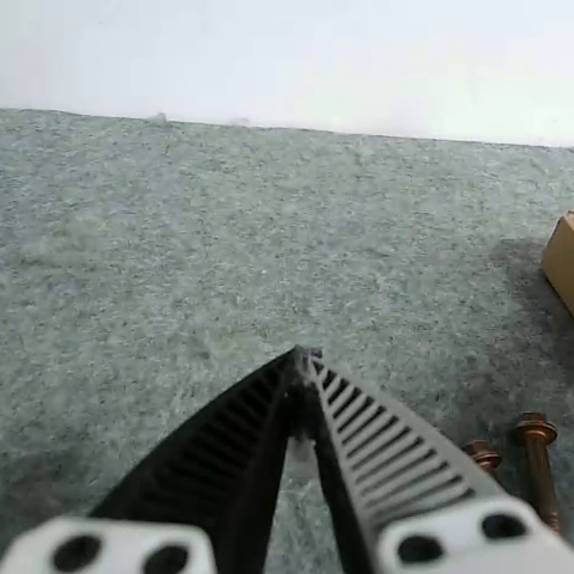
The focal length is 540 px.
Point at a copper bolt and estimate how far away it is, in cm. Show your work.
Location: (536, 433)
Edges: (533, 412), (536, 509)
Apparent span = √((536 - 533)² + (509 - 412)²) = 97 px
Real span ≈ 4.2 cm
Distance from the camera = focal length · real span / apparent span = 540 · 4.2 / 97 = 23.4 cm
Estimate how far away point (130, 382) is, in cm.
24.3
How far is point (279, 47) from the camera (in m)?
0.41
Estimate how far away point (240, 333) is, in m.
0.27
